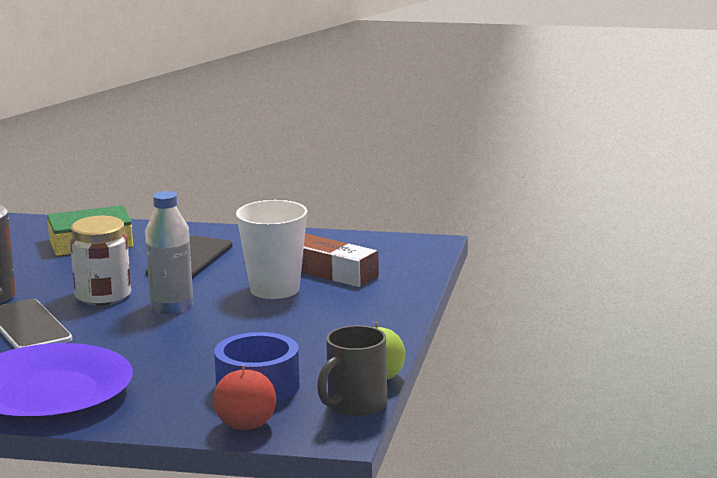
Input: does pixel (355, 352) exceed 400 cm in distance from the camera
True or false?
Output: False
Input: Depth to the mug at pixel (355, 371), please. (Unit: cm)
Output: 206 cm
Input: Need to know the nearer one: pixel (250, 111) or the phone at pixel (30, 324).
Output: The phone at pixel (30, 324)
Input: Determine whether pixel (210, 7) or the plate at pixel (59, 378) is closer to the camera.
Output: The plate at pixel (59, 378)
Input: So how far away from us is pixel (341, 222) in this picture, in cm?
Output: 475 cm
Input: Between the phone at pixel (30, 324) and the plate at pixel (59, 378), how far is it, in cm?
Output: 16 cm
